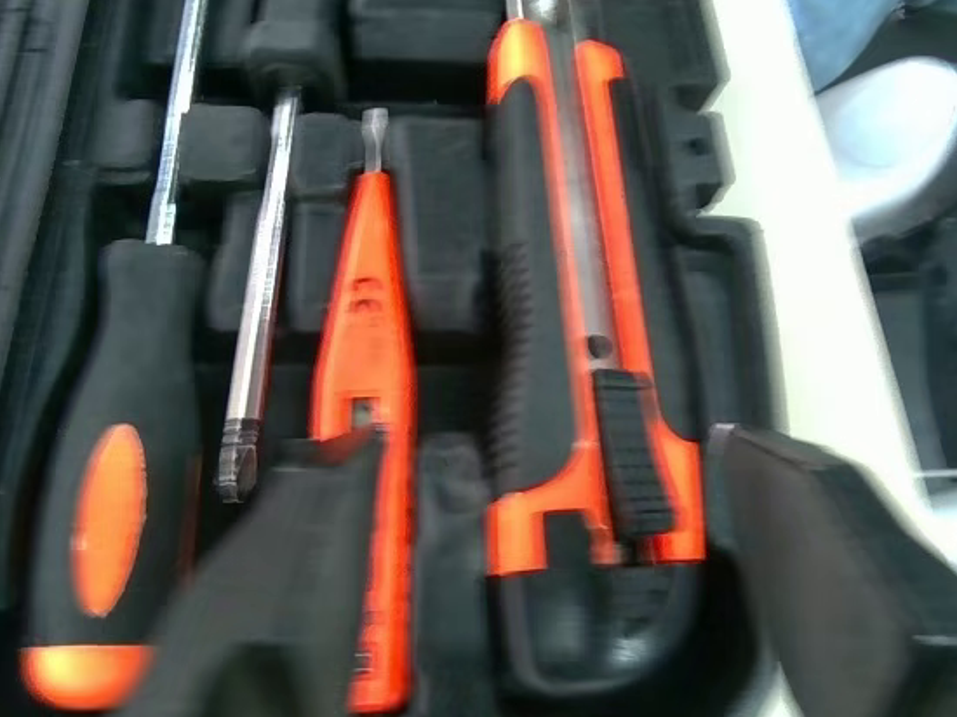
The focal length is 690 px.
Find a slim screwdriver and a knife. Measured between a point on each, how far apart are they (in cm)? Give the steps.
Slim screwdriver: at (362, 392), depth ≈ 12.8 cm
Knife: at (582, 308), depth ≈ 13.3 cm
Gap in the image plane ≈ 4.4 cm
Depth gap = 13.3 - 12.8 = 0.5 cm
Distance = √(gap in the image plane² + depth gap²) = √(4.4² + 0.5²) = 4.4 cm
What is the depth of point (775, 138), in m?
0.192
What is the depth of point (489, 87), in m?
0.160
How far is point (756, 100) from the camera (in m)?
0.196
